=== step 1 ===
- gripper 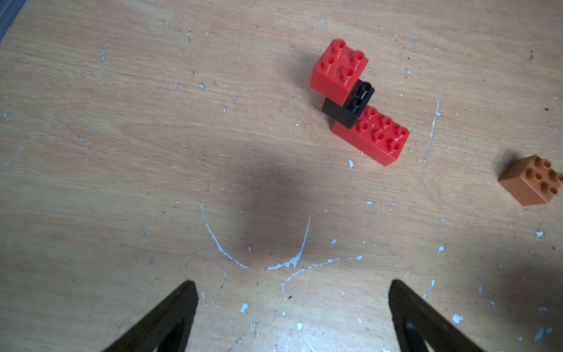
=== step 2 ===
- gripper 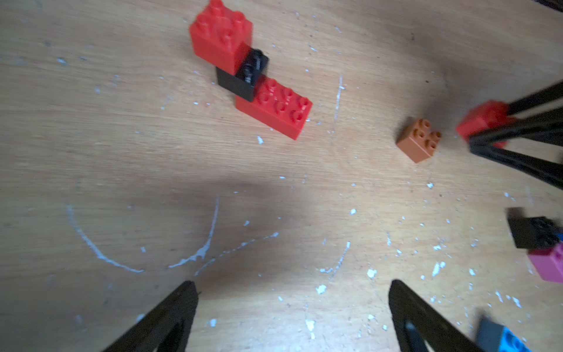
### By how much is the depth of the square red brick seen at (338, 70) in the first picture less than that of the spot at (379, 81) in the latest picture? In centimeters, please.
9.2 cm.

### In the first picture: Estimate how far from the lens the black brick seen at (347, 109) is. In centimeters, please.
16.1 cm.

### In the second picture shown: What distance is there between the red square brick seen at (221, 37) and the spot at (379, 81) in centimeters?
19.0 cm.

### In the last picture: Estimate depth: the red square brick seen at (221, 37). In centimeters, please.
12.8 cm.

